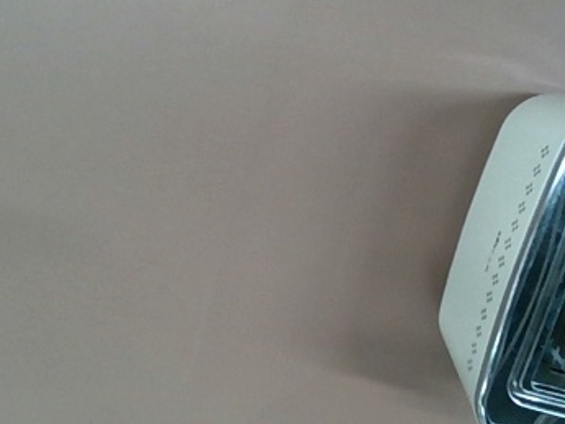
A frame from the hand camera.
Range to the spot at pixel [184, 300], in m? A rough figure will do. about 0.59 metres
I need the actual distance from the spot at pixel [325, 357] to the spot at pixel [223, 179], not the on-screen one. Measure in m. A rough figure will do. about 0.19 metres
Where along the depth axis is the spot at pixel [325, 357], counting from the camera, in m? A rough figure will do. about 0.60 metres
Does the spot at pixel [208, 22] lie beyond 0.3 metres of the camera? yes
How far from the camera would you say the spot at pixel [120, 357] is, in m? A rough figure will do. about 0.61 metres
